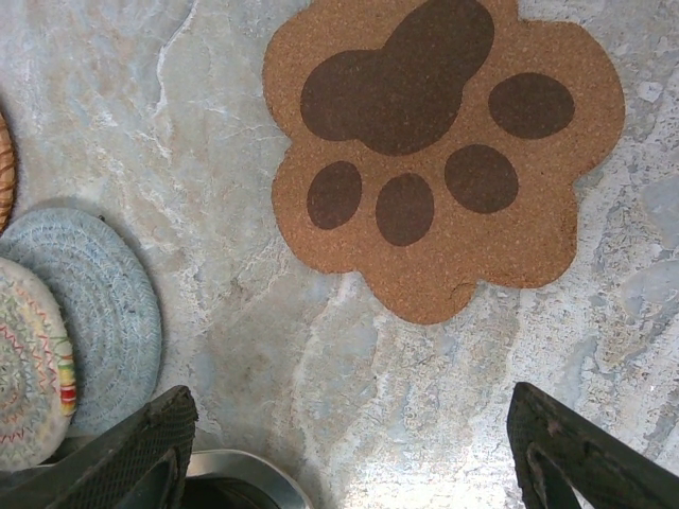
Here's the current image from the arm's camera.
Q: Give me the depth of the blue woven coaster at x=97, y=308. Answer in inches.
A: 7.5 inches.
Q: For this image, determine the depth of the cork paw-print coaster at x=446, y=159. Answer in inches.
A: 5.4 inches.
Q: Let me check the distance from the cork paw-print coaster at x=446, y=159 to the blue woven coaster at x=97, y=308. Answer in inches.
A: 6.6 inches.
